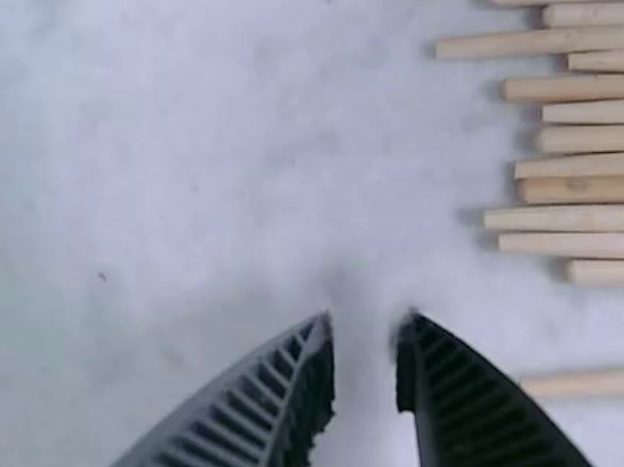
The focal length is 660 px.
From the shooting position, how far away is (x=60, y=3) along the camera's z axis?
0.492 ft

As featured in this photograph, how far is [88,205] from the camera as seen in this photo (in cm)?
14.7

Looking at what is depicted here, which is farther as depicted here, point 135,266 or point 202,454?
point 135,266

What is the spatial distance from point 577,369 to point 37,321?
113mm

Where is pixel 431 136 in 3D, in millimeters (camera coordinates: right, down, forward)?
(25, -20, 138)

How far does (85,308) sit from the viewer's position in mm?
146

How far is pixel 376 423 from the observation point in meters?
0.138

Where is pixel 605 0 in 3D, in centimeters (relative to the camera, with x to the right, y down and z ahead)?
(5.9, -4.7, 12.9)

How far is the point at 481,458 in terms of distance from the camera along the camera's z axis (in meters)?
0.094

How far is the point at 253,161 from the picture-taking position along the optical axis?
0.469 ft

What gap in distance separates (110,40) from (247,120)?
1.41 inches

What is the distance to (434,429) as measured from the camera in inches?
4.02

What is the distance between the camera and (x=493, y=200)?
136mm

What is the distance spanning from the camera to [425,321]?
130mm

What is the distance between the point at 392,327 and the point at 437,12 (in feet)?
0.218

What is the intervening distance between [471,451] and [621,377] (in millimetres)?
50

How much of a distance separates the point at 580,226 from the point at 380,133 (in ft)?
0.147

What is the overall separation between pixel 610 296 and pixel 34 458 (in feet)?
0.408

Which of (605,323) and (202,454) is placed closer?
(202,454)

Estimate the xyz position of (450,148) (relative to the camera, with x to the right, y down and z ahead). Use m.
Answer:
(0.029, -0.018, 0.138)
